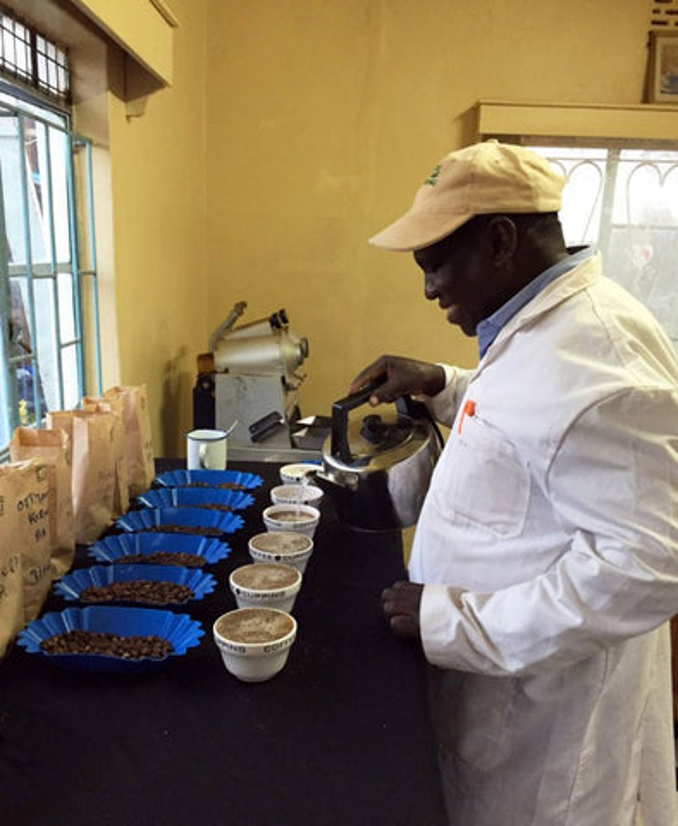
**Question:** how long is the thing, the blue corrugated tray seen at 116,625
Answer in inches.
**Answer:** About 9.0 inches, I think.

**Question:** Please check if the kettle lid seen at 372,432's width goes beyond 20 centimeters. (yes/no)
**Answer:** No

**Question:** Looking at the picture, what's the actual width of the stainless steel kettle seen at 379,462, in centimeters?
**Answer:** 20.7 centimeters

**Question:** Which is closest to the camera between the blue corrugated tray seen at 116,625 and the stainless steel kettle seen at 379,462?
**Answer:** Closer: the blue corrugated tray

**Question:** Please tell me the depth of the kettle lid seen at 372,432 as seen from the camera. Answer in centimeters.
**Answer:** Maybe 154.1 centimeters.

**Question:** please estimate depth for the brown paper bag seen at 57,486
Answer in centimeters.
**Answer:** Roughly 134.5 centimeters from the viewpoint.

